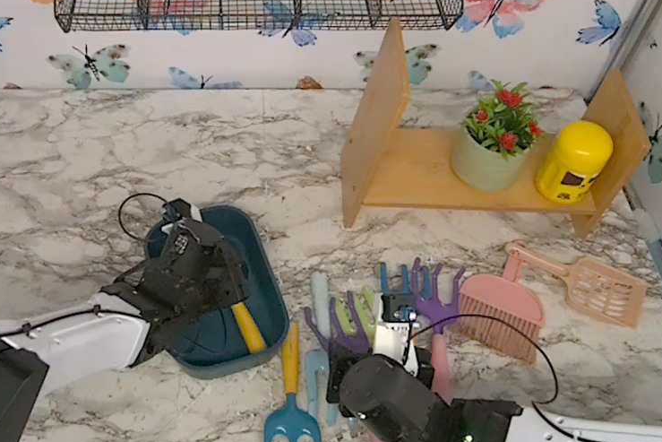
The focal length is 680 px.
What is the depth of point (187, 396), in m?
0.894
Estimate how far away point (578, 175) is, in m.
0.934
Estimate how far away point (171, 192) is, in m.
1.102
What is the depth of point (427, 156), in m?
1.051
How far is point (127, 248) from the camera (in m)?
1.036
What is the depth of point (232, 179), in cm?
112.4
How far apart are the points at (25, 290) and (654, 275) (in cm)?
93.9
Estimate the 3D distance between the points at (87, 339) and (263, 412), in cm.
38.6
